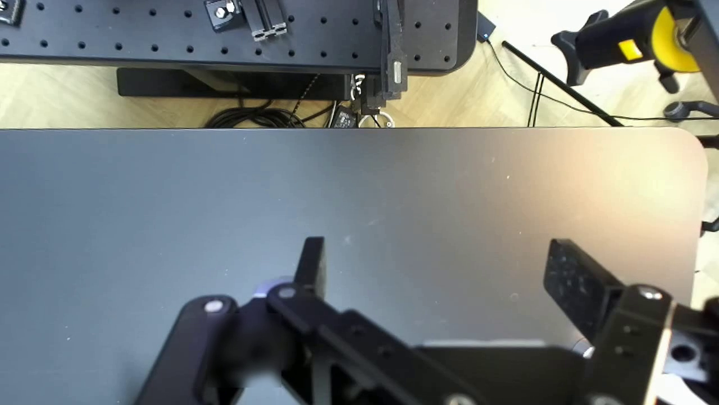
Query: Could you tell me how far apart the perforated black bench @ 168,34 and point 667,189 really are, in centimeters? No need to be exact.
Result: Approx. 59 cm
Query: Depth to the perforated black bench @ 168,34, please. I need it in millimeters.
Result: Approx. 398 mm
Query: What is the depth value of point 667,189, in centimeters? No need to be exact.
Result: Approx. 50 cm
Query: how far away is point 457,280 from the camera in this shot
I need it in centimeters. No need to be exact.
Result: Approx. 48 cm
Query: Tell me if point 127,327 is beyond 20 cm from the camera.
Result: Yes
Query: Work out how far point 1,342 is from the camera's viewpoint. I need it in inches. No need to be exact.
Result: Approx. 17 in
